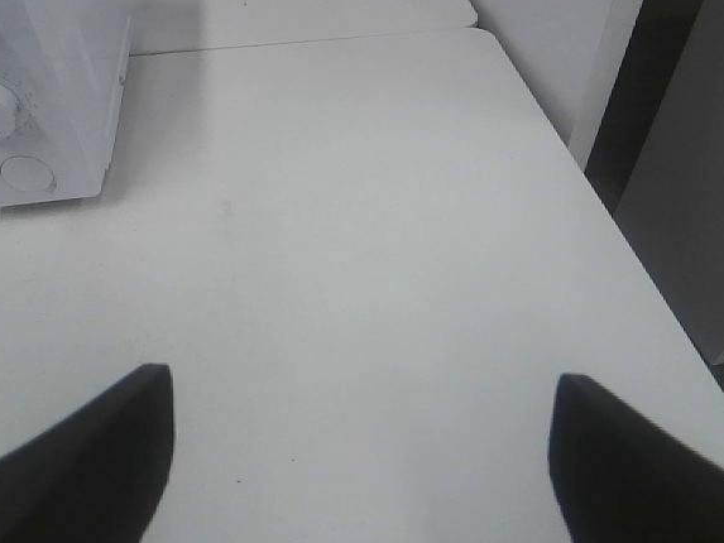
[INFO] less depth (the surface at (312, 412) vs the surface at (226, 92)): the surface at (312, 412)
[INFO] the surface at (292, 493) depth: 14 in
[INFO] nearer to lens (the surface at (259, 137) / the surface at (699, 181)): the surface at (259, 137)
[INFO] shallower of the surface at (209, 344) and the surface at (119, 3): the surface at (209, 344)
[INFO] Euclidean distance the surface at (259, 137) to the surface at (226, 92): 3 in
